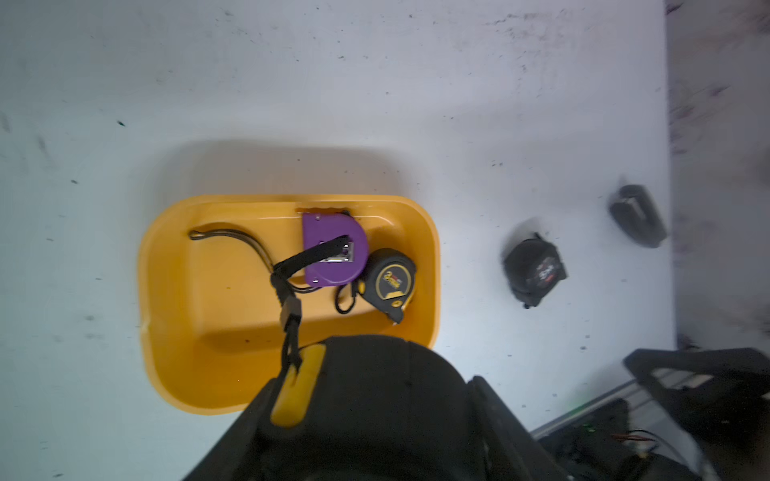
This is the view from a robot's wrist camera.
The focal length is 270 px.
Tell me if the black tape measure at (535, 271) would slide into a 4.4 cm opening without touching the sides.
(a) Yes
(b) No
b
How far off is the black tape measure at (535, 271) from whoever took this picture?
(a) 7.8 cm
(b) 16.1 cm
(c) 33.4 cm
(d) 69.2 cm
c
